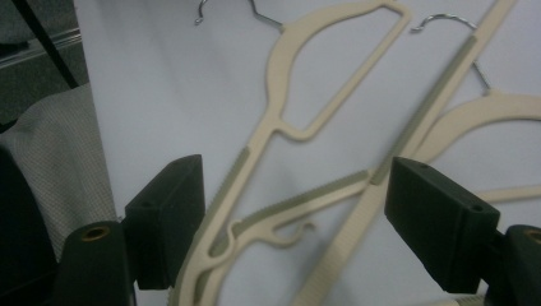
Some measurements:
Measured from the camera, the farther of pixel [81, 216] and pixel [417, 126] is pixel [81, 216].
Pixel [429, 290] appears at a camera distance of 5.7 inches.
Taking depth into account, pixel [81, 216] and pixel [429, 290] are 9.9 inches apart.
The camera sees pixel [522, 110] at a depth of 7.2 inches.
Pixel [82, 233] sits 2.5 inches from the camera.
